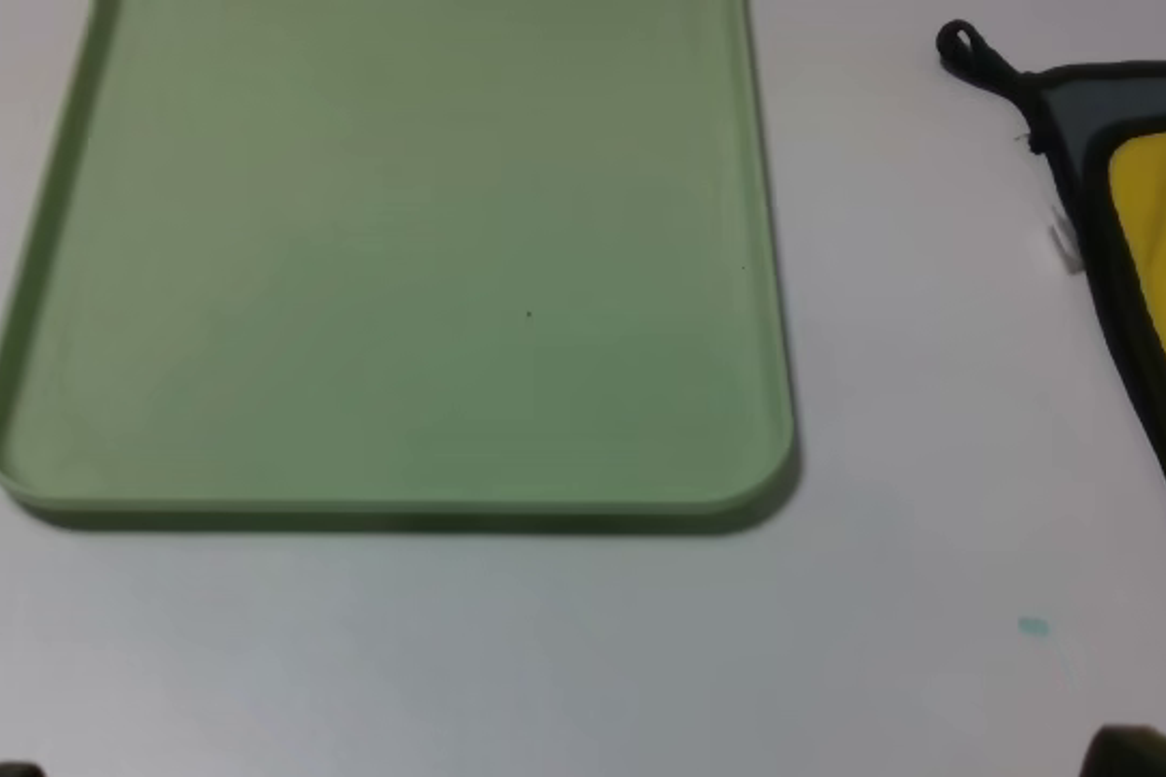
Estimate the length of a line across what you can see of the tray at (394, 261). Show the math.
Physical size ≈ 26.0 cm
Edges: (20, 265), (775, 265)
Size in the image = 775 - 20 = 755 px
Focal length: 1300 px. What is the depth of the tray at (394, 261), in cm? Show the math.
Depth = focal length × physical size / size in the image = 1300 × 26.0 / 755 = 44.8 cm
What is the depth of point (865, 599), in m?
0.386
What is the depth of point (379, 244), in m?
0.465
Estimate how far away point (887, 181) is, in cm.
47.2
